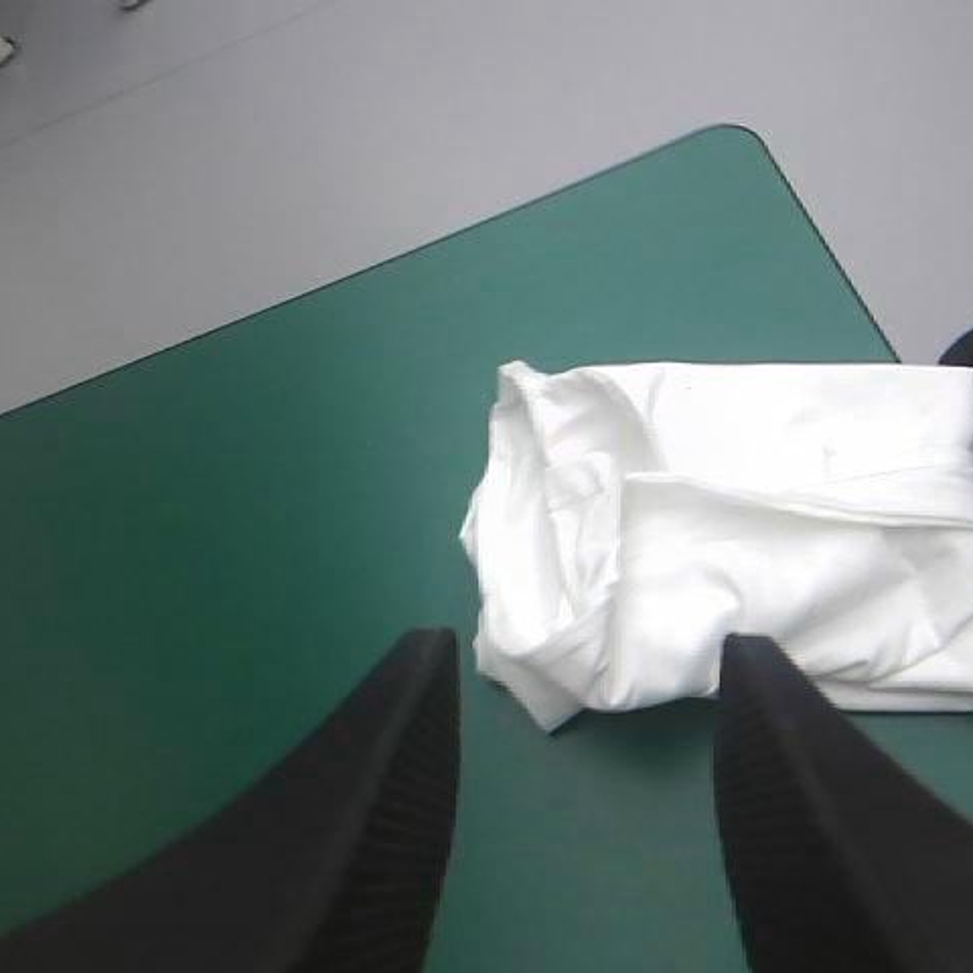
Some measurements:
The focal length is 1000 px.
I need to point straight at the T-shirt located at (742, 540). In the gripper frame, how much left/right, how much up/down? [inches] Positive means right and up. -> (+3.0, -5.5)
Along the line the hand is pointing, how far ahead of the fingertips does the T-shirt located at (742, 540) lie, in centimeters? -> 32.6
